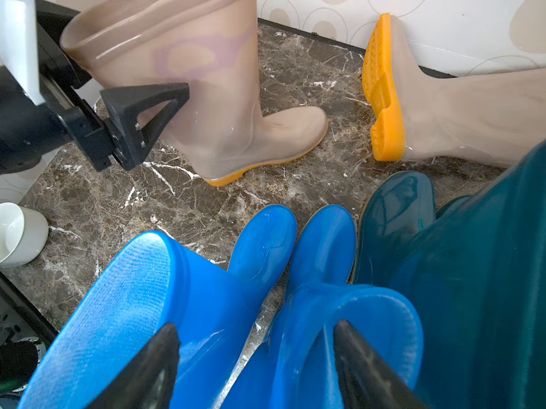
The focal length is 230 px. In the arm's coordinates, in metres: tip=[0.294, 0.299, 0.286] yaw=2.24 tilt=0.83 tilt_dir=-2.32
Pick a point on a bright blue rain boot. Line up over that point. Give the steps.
Bright blue rain boot: at (159, 284)
Spot straight below the gripper: (283, 305)
Gap right in the picture ≈ -0.048 m
Gap up in the picture ≈ 0.018 m
Picture right, in the arm's axes = (cos(yaw), sin(yaw)) = (cos(2.24), sin(2.24)) = (-0.620, 0.784)
Picture up, in the arm's axes = (-sin(yaw), cos(yaw)) = (-0.784, -0.620)
Move = gap right × picture right + gap up × picture up = -0.048 × (-0.620, 0.784) + 0.018 × (-0.784, -0.620) = (0.016, -0.049) m
Goal = tip + move = (0.294, 0.299) + (0.016, -0.049) = (0.310, 0.250) m
Distance to move = √(0.016² + (-0.049)²) = 0.052 m
Lined up already (within 0.02 m)? 0.052 ≥ 0.02, so no
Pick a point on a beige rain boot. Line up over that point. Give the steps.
Beige rain boot: at (480, 118)
Spot straight below the gripper: (283, 305)
Gap right in the picture ≈ 0.299 m
Gap up in the picture ≈ 0.246 m
Picture right, in the arm's axes = (cos(yaw), sin(yaw)) = (cos(2.24), sin(2.24)) = (-0.620, 0.784)
Picture up, in the arm's axes = (-sin(yaw), cos(yaw)) = (-0.784, -0.620)
Move = gap right × picture right + gap up × picture up = 0.299 × (-0.620, 0.784) + 0.246 × (-0.784, -0.620) = (-0.378, 0.082) m
Goal = tip + move = (0.294, 0.299) + (-0.378, 0.082) = (-0.084, 0.381) m
Distance to move = √((-0.378)² + 0.082²) = 0.387 m
Lined up already (within 0.02 m)? 0.387 ≥ 0.02, so no
